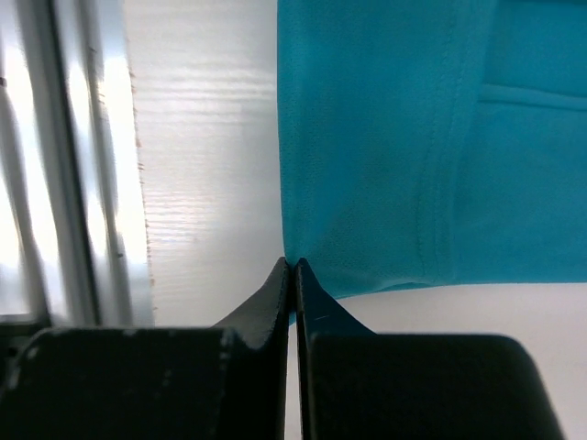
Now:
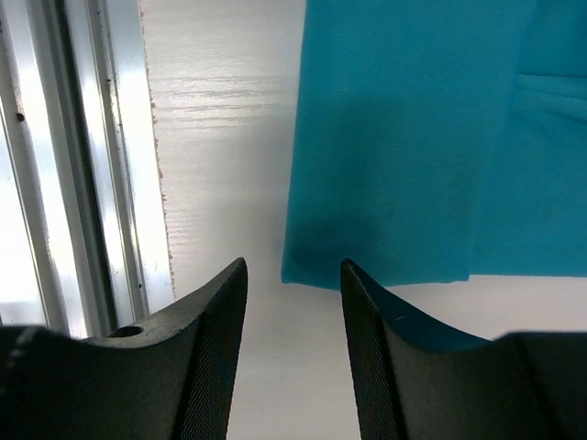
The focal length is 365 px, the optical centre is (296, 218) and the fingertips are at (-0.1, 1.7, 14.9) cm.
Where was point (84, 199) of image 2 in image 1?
[69, 183]
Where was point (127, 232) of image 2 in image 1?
[111, 224]
